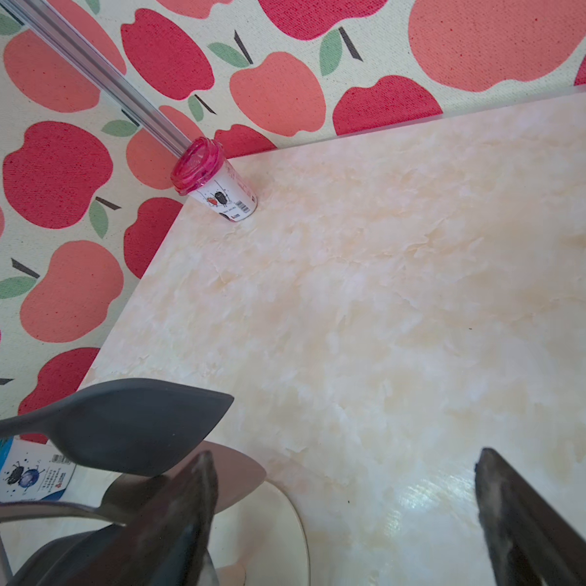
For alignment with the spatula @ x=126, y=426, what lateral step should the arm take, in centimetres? left: 12.1
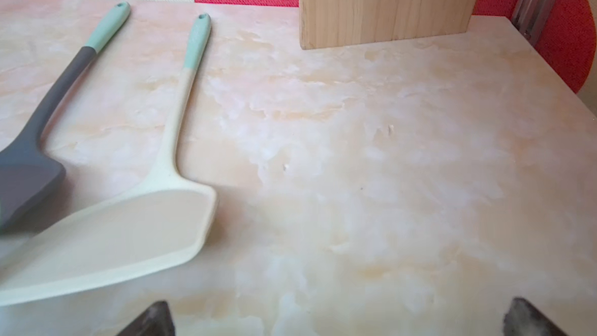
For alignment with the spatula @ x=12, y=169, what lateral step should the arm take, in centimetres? left: 20.0
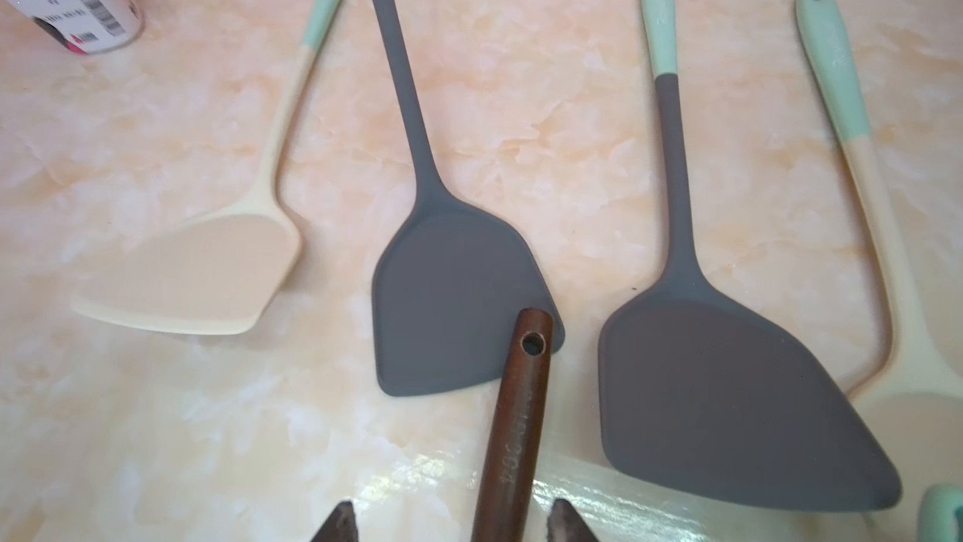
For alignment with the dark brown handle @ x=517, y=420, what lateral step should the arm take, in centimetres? right: 2.7
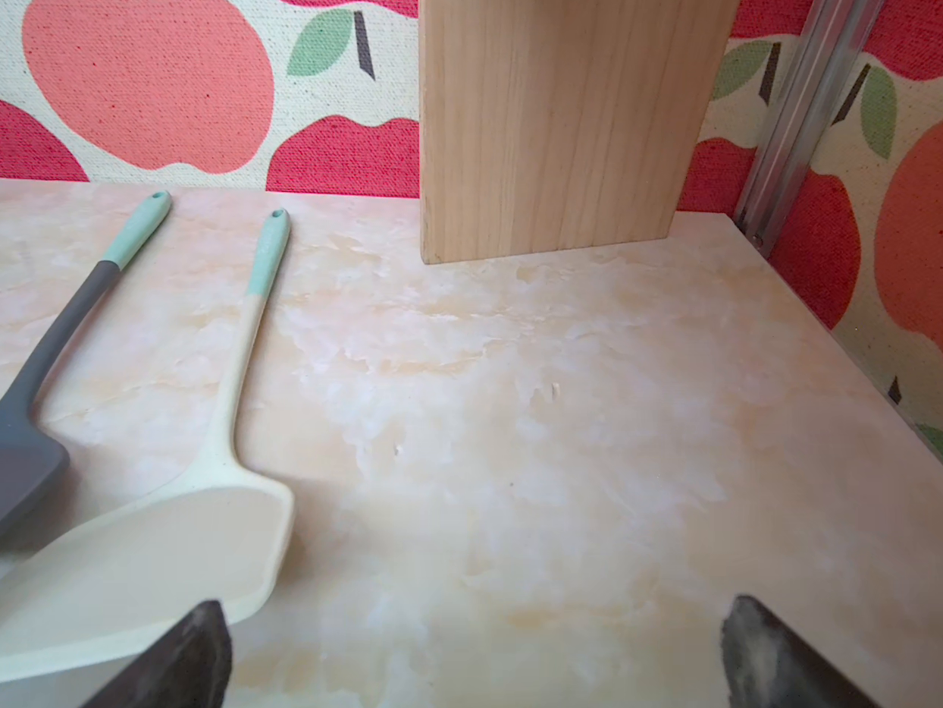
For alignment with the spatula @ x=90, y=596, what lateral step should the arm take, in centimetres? left: 10.7
